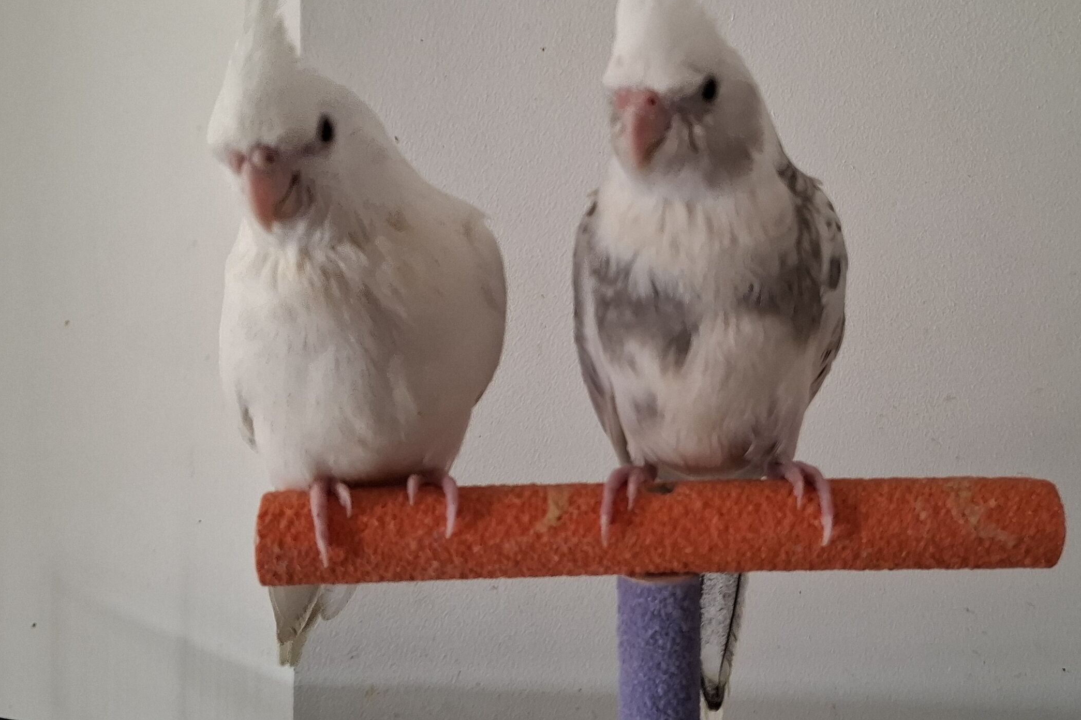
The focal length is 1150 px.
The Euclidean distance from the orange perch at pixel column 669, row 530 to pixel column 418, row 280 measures eleven centimetres.
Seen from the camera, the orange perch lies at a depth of thirty-three centimetres.
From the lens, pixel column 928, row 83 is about fifty centimetres away.
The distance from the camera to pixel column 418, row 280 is thirty-five centimetres.
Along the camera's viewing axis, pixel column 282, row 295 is thirty-four centimetres out.
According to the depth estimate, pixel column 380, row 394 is thirty-four centimetres from the camera.
